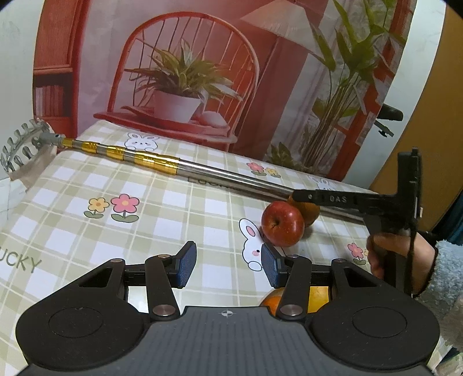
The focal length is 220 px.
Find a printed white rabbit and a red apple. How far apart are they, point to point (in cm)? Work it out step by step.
Printed white rabbit: pixel (135, 143), depth ~ 41.6 cm
Red apple: pixel (282, 222), depth ~ 28.5 cm
Offset in the image plane ~ 30.3 cm
Depth offset = 41.6 - 28.5 = 13.1 cm
Total distance = sqrt(offset in the image plane**2 + depth offset**2) = sqrt(30.3**2 + 13.1**2) = 33.0 cm
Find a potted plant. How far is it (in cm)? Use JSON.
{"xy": [179, 84], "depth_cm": 54.5}
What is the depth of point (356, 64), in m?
0.533
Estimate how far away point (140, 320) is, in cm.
5.3
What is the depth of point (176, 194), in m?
0.333
